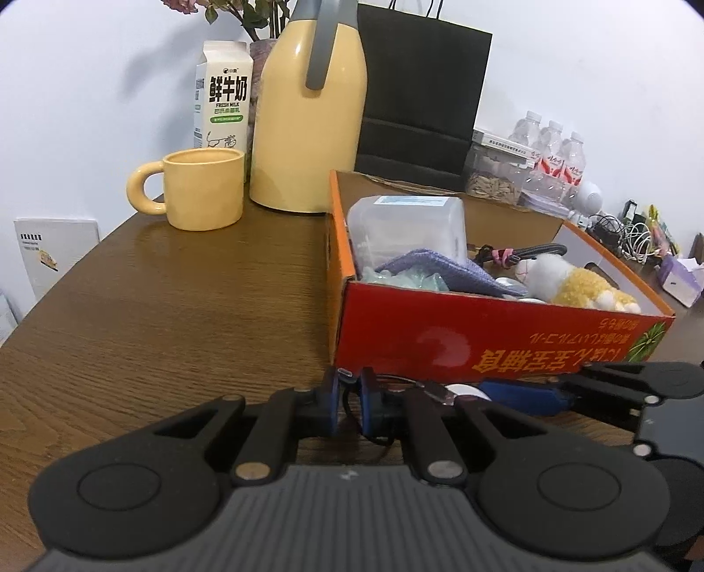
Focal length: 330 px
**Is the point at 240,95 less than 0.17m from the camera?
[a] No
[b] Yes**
[a]

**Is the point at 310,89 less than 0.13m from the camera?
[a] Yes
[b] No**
[b]

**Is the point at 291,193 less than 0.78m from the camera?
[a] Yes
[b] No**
[a]

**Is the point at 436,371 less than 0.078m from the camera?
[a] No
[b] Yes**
[a]

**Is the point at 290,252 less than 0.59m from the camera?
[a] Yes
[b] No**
[a]

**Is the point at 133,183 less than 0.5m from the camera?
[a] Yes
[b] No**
[a]

